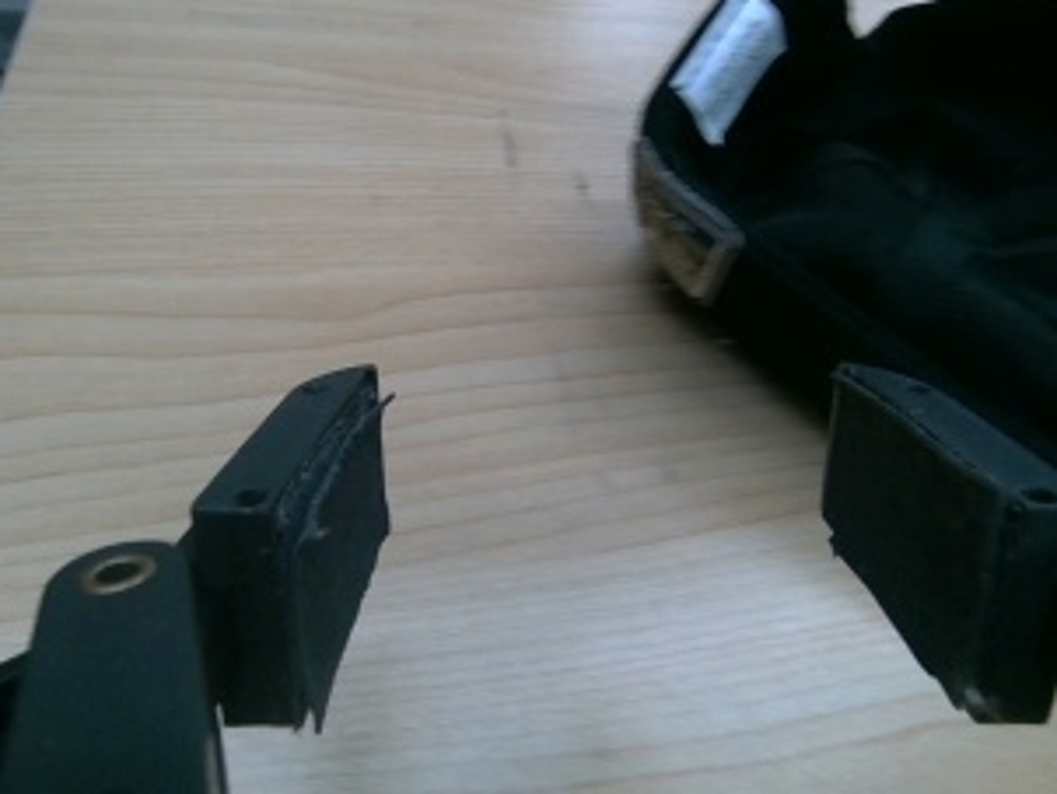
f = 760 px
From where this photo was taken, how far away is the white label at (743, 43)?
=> Approximately 166mm.
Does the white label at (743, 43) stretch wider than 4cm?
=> No.
